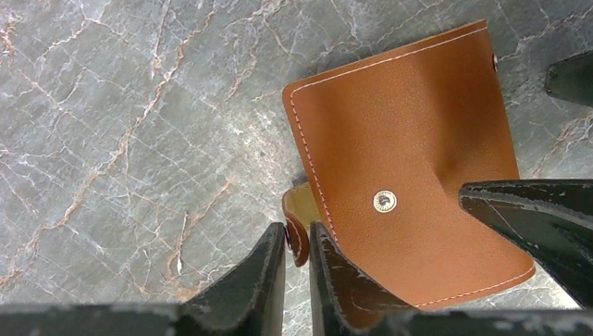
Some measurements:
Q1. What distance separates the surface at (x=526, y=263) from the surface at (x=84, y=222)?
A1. 20.3 cm

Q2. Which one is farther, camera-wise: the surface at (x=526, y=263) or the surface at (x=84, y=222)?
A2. the surface at (x=84, y=222)

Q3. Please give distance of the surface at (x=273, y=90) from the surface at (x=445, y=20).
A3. 7.2 cm

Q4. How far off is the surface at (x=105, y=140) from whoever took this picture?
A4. 18.4 cm

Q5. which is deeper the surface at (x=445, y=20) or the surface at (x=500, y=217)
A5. the surface at (x=445, y=20)

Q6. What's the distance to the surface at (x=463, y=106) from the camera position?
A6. 14.2 cm

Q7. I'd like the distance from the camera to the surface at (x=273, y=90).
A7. 16.8 cm

